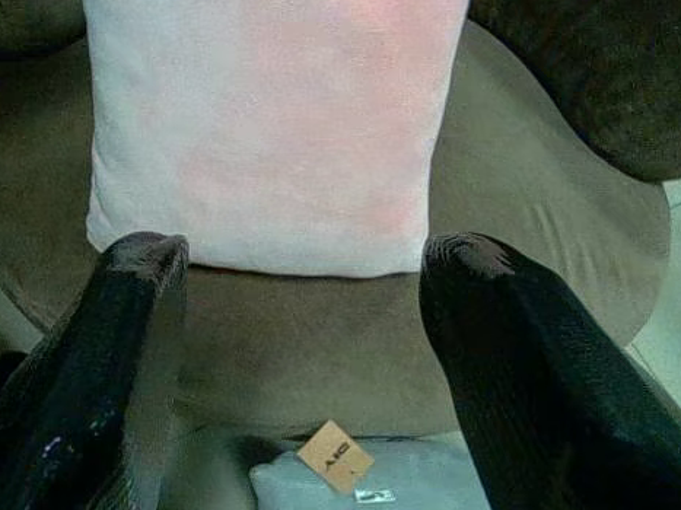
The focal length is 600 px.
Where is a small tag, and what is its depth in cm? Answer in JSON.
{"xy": [337, 453], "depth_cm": 44.6}
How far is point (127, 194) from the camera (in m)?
0.391
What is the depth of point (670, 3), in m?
0.537
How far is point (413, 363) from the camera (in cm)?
46.4
